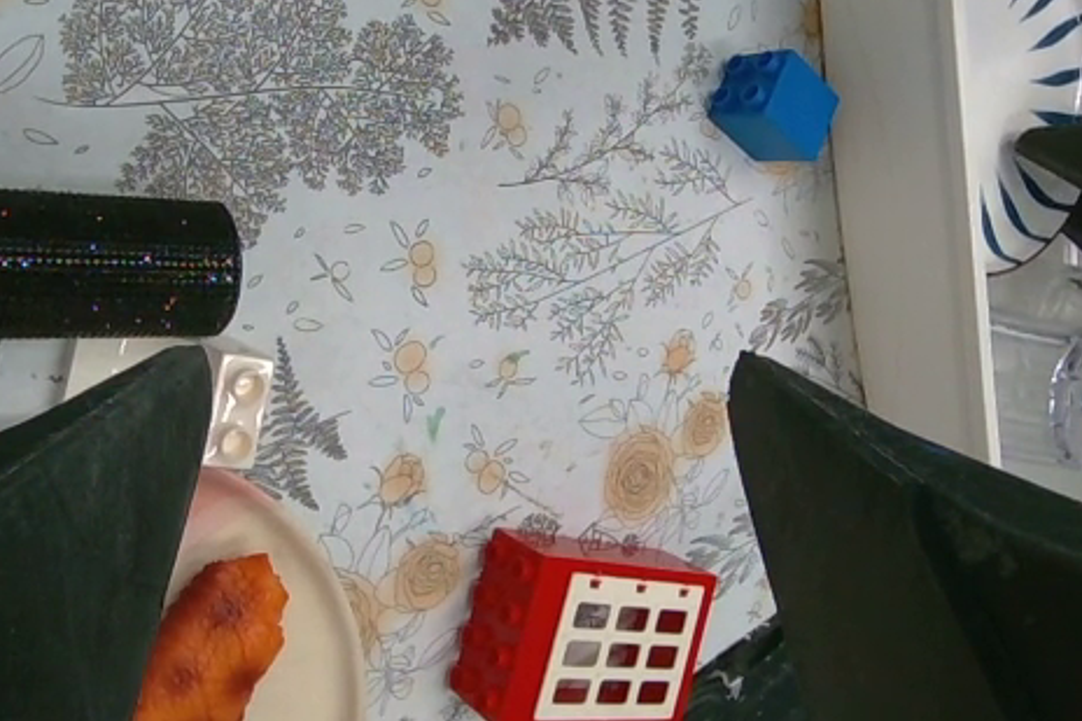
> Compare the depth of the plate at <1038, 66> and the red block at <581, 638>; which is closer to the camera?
The red block.
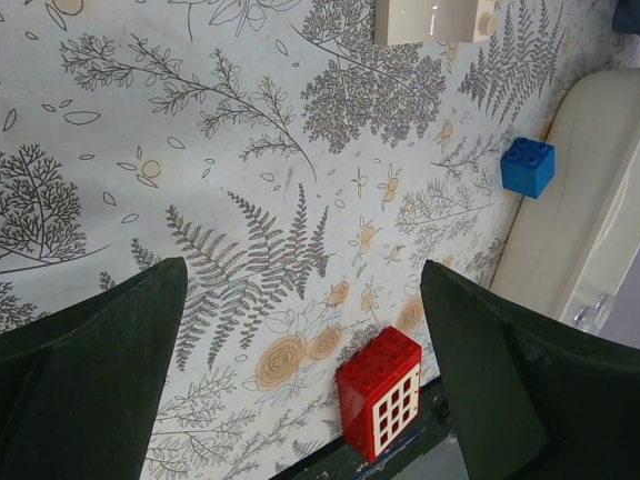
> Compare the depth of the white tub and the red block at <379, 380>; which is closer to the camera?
The red block.
